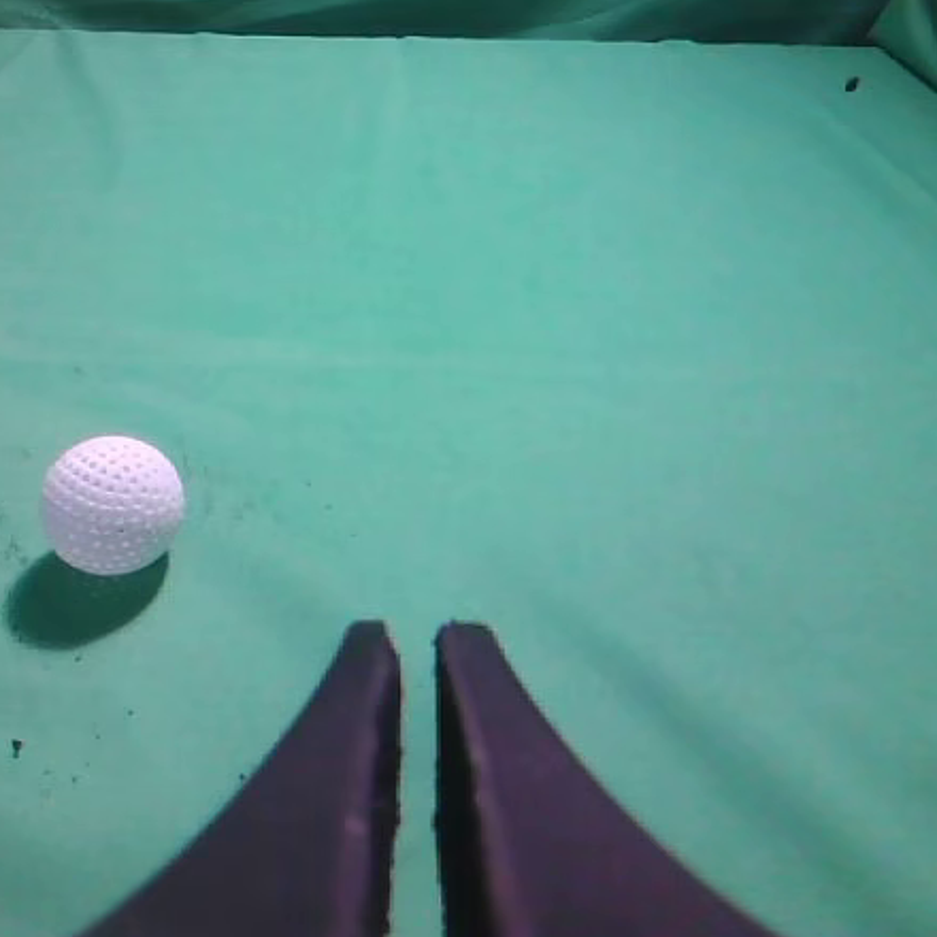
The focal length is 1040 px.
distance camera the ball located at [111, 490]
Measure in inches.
It's 11.4 in away.
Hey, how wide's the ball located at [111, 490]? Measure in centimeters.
The ball located at [111, 490]: about 3.8 cm.
